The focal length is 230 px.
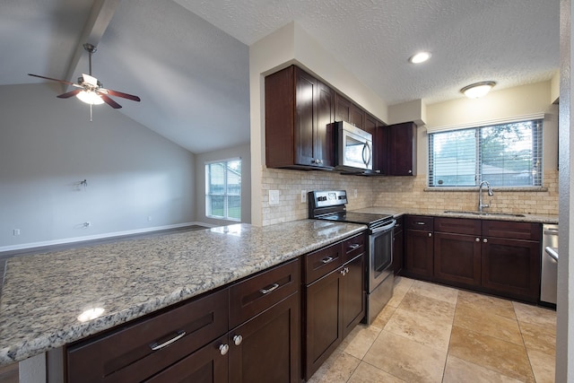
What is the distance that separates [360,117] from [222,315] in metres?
2.61

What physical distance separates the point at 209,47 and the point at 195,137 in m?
4.01

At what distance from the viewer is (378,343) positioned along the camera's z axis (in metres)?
1.83

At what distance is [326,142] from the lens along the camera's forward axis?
2.14 m

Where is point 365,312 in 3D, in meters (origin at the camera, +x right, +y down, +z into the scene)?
(0.69, 1.07, 2.01)

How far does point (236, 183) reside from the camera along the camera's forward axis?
679 centimetres

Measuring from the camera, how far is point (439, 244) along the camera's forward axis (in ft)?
9.30

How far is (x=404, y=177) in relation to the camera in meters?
3.64

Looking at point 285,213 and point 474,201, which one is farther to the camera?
point 474,201

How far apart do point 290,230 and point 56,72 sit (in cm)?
608

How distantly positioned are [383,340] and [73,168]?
7.29m

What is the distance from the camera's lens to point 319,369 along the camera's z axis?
5.22 feet

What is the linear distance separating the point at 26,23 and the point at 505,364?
248 inches

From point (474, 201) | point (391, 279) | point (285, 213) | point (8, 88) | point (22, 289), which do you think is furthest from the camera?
point (8, 88)

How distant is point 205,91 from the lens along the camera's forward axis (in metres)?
4.18

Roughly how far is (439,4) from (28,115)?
7.60 m

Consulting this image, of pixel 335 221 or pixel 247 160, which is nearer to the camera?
pixel 335 221

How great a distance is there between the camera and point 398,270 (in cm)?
299

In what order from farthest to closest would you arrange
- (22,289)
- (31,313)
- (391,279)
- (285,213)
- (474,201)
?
(474,201) → (391,279) → (285,213) → (22,289) → (31,313)

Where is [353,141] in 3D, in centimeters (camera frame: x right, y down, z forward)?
(70, -52, 237)

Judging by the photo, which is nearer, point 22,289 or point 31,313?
point 31,313

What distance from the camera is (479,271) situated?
2.61m

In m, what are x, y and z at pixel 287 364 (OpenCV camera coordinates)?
(0.00, 0.92, 1.21)
